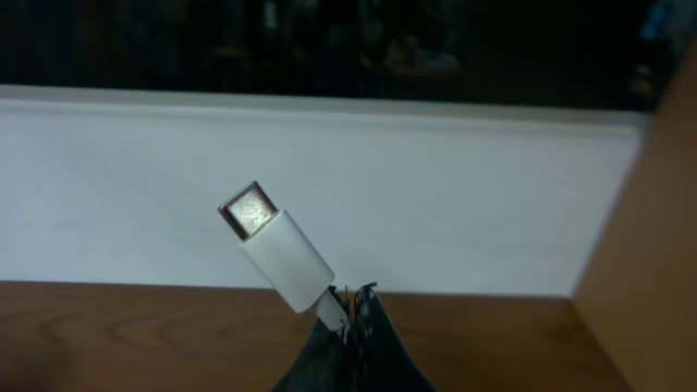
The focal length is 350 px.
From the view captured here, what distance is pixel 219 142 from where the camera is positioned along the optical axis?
559 mm

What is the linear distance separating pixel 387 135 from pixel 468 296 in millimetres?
400

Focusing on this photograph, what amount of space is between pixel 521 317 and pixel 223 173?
0.625m

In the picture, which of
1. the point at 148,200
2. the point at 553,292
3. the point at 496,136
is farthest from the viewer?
the point at 553,292

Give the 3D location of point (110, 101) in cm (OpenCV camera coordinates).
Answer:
(-35.5, -14.0, 53.0)

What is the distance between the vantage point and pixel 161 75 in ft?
1.761

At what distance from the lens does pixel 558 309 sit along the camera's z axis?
2.339 feet

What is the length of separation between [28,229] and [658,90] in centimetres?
109.3

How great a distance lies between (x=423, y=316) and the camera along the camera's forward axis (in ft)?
2.246

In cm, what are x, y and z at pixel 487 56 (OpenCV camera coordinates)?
(21.2, -20.7, 52.5)

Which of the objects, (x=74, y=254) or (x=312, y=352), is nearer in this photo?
(x=312, y=352)

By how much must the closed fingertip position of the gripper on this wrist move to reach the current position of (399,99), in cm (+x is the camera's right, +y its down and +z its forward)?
(8.5, -18.4, 46.0)

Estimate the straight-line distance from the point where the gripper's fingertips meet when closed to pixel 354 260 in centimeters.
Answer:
60.0

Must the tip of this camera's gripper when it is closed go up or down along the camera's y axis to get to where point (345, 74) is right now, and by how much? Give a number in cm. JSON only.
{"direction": "up", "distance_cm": 21.8}

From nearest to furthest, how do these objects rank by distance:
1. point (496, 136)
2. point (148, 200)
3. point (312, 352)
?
point (312, 352) → point (496, 136) → point (148, 200)

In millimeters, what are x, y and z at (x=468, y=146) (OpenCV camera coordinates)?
(199, -77, 568)

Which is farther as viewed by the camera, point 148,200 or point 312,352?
point 148,200

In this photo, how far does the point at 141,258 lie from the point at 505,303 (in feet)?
2.404

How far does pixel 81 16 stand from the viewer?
50.1 centimetres

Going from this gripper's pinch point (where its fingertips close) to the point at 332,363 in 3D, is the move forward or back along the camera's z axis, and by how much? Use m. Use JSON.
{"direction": "back", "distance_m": 0.030}

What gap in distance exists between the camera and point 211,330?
24.69 inches

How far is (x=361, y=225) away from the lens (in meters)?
0.644

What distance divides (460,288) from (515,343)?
0.457ft

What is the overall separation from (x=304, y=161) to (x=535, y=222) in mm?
435

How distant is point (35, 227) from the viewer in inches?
25.11

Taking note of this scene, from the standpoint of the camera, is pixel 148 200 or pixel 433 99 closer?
pixel 433 99

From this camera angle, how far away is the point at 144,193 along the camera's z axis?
0.604m
